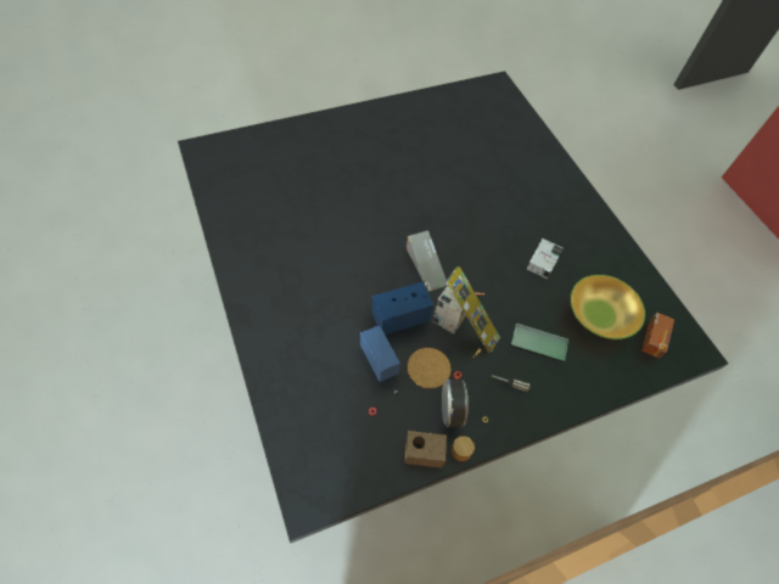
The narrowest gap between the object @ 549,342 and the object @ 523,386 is 2.9 inches.
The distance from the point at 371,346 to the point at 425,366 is 4.7 inches.
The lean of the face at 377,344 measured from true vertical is 90 deg.
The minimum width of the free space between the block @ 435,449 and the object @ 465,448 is 0.6 inches.
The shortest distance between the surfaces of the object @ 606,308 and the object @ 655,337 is 0.9 inches.
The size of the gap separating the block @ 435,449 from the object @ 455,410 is 0.7 inches.
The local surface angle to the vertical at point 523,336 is 89 deg.
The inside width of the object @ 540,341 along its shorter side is 1.9 inches.
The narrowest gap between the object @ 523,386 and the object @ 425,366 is 3.1 inches.
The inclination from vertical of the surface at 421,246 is 70 deg.
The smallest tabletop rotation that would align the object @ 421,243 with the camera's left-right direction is 68 deg.
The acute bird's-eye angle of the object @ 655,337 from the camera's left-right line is 64 deg.
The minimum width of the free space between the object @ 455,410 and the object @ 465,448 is 0.6 inches.
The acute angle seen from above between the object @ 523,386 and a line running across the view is 18 deg.
